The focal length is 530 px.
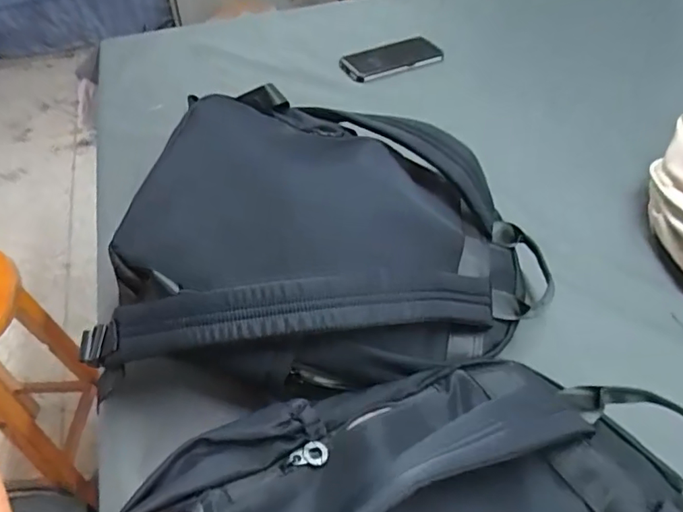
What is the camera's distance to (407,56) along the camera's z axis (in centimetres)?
91.9

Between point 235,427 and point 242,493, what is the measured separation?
44mm

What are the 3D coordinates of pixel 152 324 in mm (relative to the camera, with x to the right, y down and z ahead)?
(-149, 54, 405)

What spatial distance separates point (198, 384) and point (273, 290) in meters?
0.132

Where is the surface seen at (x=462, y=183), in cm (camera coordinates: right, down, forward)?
(13.3, -8.0, 59.4)

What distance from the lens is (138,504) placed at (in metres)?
0.313

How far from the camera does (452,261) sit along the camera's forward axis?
19.18 inches

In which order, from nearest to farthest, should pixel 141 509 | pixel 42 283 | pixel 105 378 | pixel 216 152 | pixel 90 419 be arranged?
pixel 141 509
pixel 105 378
pixel 216 152
pixel 90 419
pixel 42 283

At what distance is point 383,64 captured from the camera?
37.55 inches

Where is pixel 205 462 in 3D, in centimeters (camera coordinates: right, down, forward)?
(-9.1, 13.8, 34.7)

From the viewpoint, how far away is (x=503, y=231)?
1.841ft

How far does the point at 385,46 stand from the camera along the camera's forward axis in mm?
926

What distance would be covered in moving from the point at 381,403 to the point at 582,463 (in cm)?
14.2

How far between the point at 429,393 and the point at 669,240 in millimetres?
319

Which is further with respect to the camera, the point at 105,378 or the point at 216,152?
the point at 216,152

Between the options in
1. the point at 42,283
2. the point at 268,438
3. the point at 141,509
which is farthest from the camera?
the point at 42,283

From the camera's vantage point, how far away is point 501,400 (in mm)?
389

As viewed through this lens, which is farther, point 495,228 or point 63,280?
point 63,280

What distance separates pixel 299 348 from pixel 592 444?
220 millimetres

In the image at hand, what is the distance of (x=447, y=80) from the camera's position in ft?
3.012

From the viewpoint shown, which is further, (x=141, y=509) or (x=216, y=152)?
(x=216, y=152)

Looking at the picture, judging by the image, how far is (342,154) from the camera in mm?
562
